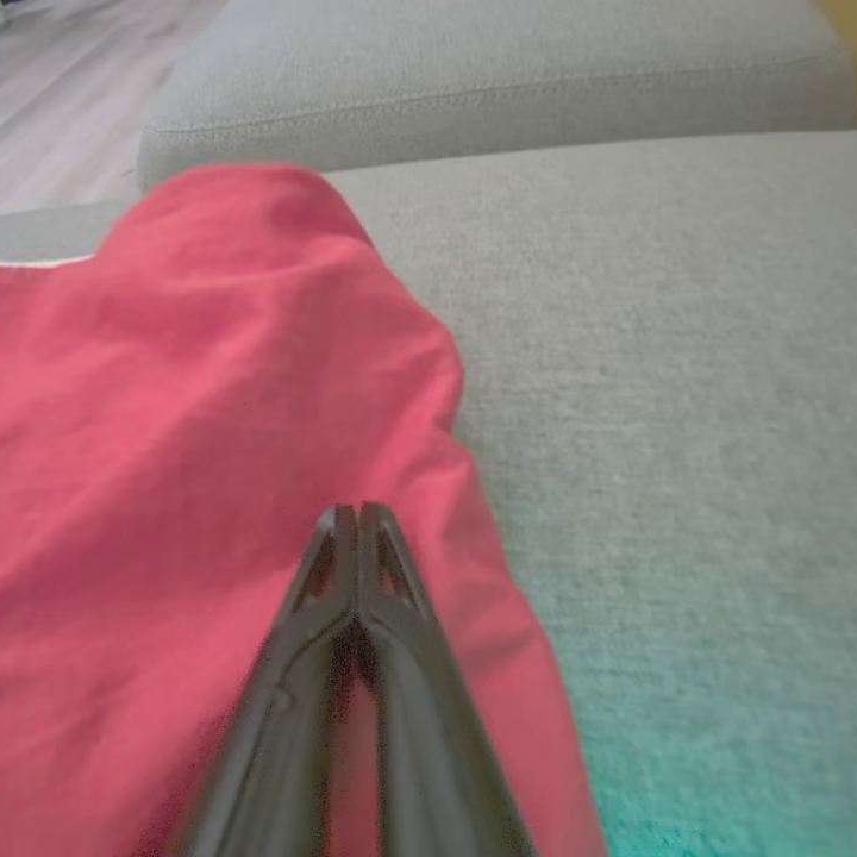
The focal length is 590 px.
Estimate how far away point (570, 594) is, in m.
0.110
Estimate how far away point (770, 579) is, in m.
0.106
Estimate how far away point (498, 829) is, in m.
0.053
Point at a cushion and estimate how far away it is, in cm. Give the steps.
Location: (330, 85)
Opposite edges: (159, 96), (836, 39)
Size in the image = sqrt((836 - 159)**2 + (96 - 39)**2) = 679 px
Real size ~ 50.4 cm
Depth = focal length * real size / size in the image = 590 * 50.4 / 679 = 43.8 cm
